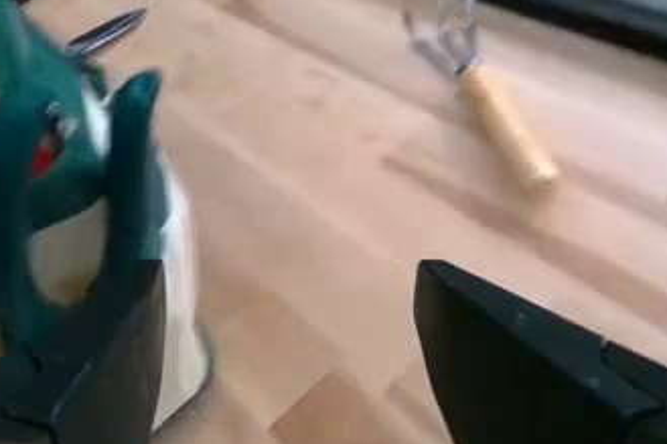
If the wooden handle were pushed a little toward the right edge of the frame, would it get farther from the centre? -> yes
Moving the wooden handle away from the photo's centre by pulling: which side is the puller on, left or right? -> right
